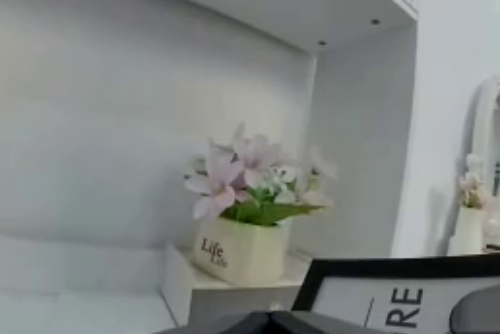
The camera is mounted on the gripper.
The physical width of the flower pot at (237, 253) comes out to 7.1 centimetres.
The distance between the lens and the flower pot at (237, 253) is 33.9 centimetres.
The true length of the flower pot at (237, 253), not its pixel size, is 11.5 centimetres.
